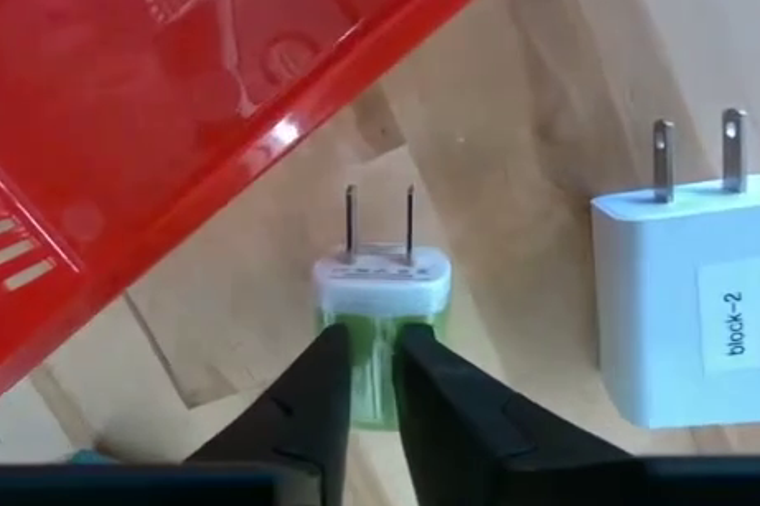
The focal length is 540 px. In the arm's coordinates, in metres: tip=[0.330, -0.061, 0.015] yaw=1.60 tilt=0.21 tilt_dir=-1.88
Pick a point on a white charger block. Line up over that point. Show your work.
White charger block: pixel (711, 307)
Spot straight below the gripper: (383, 358)
Gap right in the image ≈ 0.062 m
Gap up in the image ≈ 0.012 m
Image right, in the arm's axes = (cos(yaw), sin(yaw)) = (cos(1.60), sin(1.60)) = (-0.029, 1.000)
Image up, in the arm's axes = (-sin(yaw), cos(yaw)) = (-1.000, -0.029)
Move = gap right · image right + gap up · image up = 0.062 · (-0.029, 1.000) + 0.012 · (-1.000, -0.029) = (-0.014, 0.062) m
Target = tip + move = (0.330, -0.061) + (-0.014, 0.062) = (0.316, 0.001) m
Distance to move = √((-0.014)² + 0.062²) = 0.064 m
Lined up before moving (within 0.02 m)? 0.064 ≥ 0.02, so no
